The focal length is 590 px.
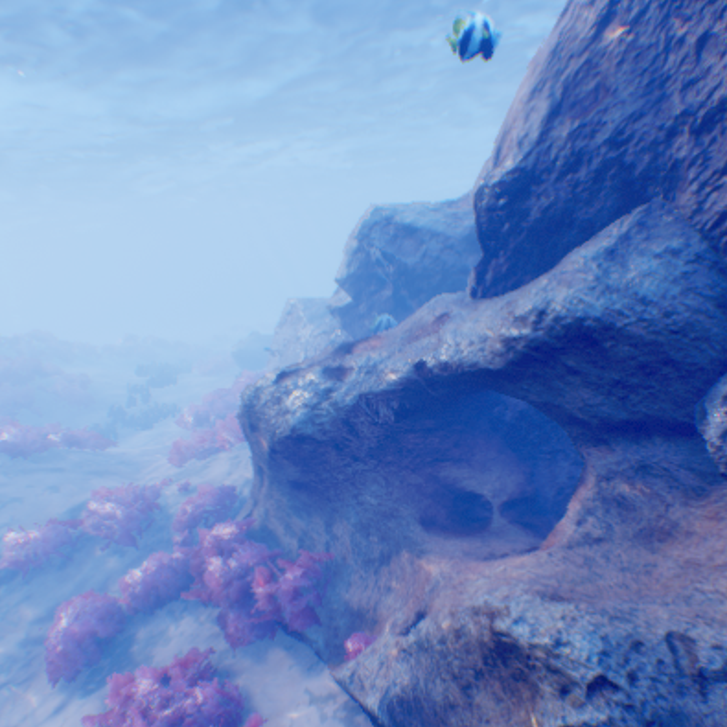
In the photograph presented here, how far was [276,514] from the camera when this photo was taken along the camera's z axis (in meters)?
9.20

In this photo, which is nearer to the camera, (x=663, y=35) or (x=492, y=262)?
(x=663, y=35)

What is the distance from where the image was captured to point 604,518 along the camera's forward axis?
19.7ft

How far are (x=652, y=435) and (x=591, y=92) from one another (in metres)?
3.56

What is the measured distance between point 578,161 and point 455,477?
14.0ft

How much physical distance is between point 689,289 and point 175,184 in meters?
53.3

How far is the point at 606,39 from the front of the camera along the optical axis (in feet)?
20.8

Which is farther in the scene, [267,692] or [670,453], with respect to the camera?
[267,692]

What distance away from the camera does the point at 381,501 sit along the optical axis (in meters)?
8.11

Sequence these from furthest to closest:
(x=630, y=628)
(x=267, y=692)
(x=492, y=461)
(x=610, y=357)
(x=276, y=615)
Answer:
(x=492, y=461) → (x=276, y=615) → (x=267, y=692) → (x=610, y=357) → (x=630, y=628)

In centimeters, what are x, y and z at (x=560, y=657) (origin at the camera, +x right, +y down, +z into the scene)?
(157, 236, 435)

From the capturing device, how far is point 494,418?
8583 mm

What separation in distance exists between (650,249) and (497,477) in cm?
383

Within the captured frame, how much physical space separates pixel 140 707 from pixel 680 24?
9.40 meters

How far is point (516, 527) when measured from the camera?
766cm

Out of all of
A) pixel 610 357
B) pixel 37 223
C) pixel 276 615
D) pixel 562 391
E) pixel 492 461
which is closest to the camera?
pixel 610 357

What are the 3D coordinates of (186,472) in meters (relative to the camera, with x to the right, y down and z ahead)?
(-4.08, 2.60, 13.59)

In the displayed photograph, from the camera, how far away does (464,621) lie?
5.46 meters

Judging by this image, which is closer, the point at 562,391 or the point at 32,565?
the point at 562,391

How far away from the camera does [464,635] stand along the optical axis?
5.40 m

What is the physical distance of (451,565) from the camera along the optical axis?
6745 millimetres

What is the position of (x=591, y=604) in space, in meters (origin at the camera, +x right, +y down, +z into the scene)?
(1.95, 2.07, 4.70)

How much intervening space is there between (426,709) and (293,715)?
1835 millimetres
